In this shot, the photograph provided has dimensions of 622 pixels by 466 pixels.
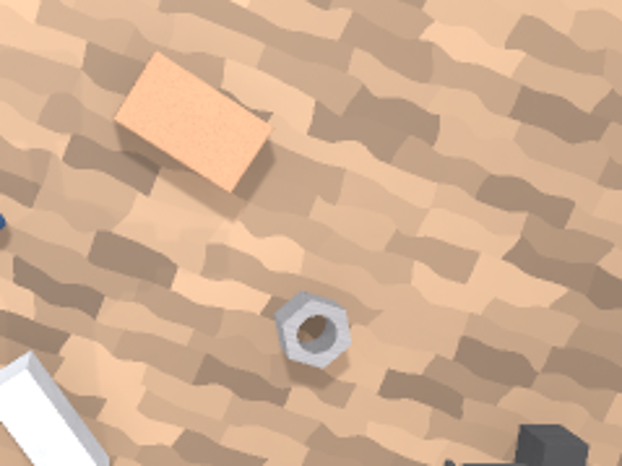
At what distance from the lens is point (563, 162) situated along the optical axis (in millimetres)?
476

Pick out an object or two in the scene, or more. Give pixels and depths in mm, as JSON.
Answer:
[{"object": "cube", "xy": [553, 454], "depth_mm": 483}, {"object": "block", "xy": [48, 430], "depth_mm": 381}, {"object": "box", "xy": [193, 123], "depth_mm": 382}, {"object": "nut", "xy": [324, 342], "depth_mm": 444}]

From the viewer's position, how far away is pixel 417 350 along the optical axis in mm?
474

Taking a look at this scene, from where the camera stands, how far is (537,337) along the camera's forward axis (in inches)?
19.53

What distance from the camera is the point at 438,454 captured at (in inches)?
19.45

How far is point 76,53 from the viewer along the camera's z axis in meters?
0.374

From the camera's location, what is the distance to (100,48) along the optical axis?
14.87 inches
